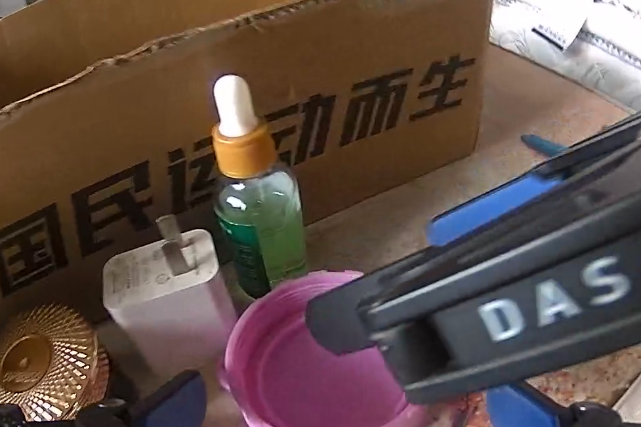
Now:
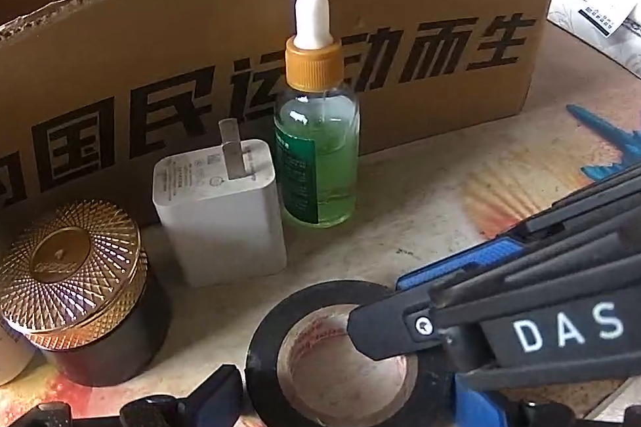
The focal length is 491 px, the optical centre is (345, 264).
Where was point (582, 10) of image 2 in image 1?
[535, 28]
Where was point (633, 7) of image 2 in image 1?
[585, 18]
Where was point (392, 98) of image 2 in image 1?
[336, 162]
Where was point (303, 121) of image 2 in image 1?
[241, 206]
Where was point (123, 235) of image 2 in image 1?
[80, 340]
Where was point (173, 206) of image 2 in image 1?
[123, 308]
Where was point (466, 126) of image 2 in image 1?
[418, 175]
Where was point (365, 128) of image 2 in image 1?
[309, 199]
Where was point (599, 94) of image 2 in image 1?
[555, 118]
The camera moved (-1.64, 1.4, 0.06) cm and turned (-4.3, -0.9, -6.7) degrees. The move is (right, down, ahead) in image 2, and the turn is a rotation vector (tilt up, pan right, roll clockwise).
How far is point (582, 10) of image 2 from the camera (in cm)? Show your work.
In image 1: (535, 28)
Lens distortion: too large to triangulate
Estimated depth ≈ 45.8 cm
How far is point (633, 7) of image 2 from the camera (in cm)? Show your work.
In image 1: (585, 18)
Lens distortion: too large to triangulate
Estimated depth ≈ 41.2 cm
